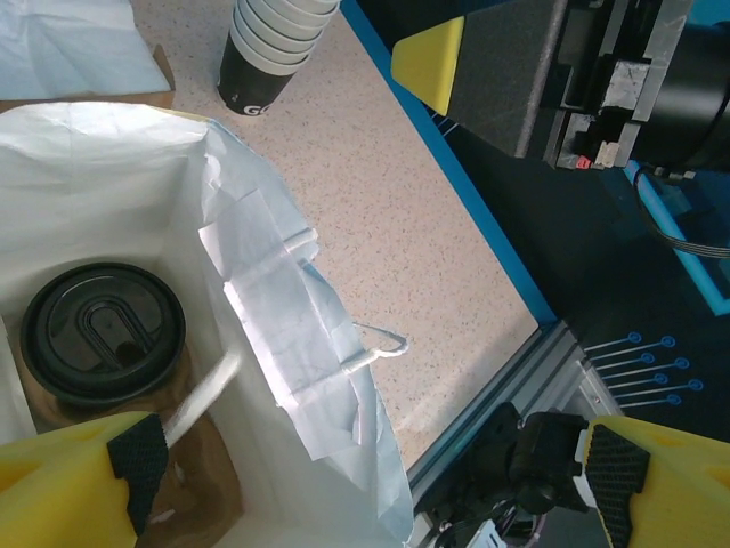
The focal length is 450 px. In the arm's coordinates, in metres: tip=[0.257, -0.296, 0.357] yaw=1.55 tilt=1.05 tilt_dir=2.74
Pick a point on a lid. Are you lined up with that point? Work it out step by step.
Lid: pixel (103, 337)
Spot straight below the gripper: (137, 475)
Offset right in the picture ≈ -0.051 m
Offset up in the picture ≈ 0.070 m
Picture right, in the arm's axes = (cos(yaw), sin(yaw)) = (cos(1.55), sin(1.55)) = (0.021, 1.000)
Picture up, in the arm's axes = (-sin(yaw), cos(yaw)) = (-1.000, 0.021)
Move = offset right · picture right + offset up · picture up = -0.051 · (0.021, 1.000) + 0.070 · (-1.000, 0.021) = (-0.071, -0.050) m
New position = tip + move = (0.257, -0.296) + (-0.071, -0.050) = (0.186, -0.346) m
Length of the move = √((-0.071)² + (-0.050)²) = 0.087 m
Lined up (within 0.02 m)? 0.087 ≥ 0.02, so no
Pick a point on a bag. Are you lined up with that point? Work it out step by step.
Bag: pixel (153, 188)
Spot straight below the gripper: (137, 475)
Offset right in the picture ≈ -0.048 m, ignoring height (the point only appears right of the landing spot because of the viewpoint)
Offset up in the picture ≈ 0.137 m
Picture right, in the arm's axes = (cos(yaw), sin(yaw)) = (cos(1.55), sin(1.55)) = (0.021, 1.000)
Picture up, in the arm's axes = (-sin(yaw), cos(yaw)) = (-1.000, 0.021)
Move = offset right · picture right + offset up · picture up = -0.048 · (0.021, 1.000) + 0.137 · (-1.000, 0.021) = (-0.138, -0.045) m
New position = tip + move = (0.257, -0.296) + (-0.138, -0.045) = (0.119, -0.341) m
Length of the move = √((-0.138)² + (-0.045)²) = 0.145 m
Lined up (within 0.02 m)? 0.145 ≥ 0.02, so no
